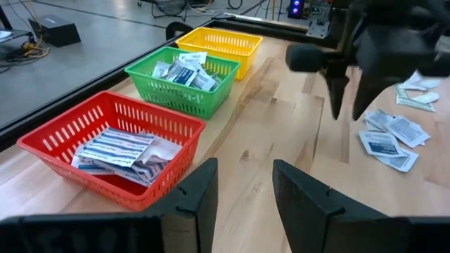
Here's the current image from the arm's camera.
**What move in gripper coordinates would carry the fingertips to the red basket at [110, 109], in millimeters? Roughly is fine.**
165 left / 23 down / 193 forward

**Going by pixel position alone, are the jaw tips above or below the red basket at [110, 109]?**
below

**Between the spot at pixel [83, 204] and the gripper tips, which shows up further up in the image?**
the gripper tips

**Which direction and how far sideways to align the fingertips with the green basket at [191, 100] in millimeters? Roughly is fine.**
62 left

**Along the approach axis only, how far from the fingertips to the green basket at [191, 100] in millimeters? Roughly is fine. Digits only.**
228

